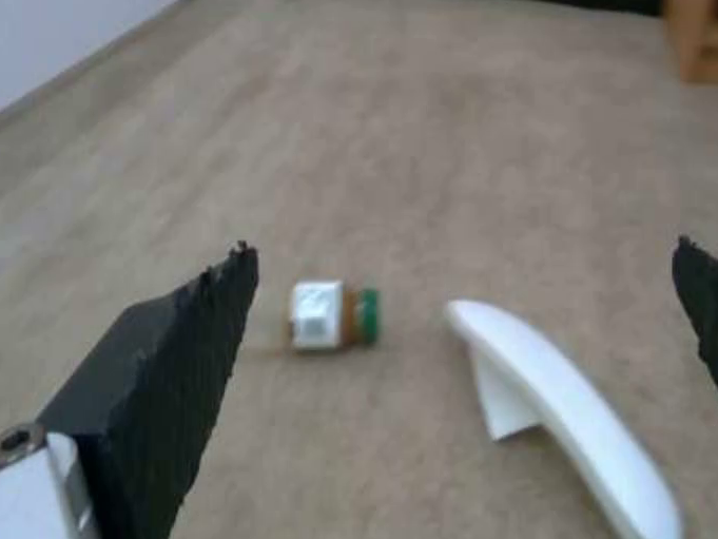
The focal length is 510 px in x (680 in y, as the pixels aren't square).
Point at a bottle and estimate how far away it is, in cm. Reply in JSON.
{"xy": [328, 316], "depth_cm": 50.9}
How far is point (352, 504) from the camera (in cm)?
43.1
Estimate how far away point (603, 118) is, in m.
0.890
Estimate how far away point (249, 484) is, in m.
0.441
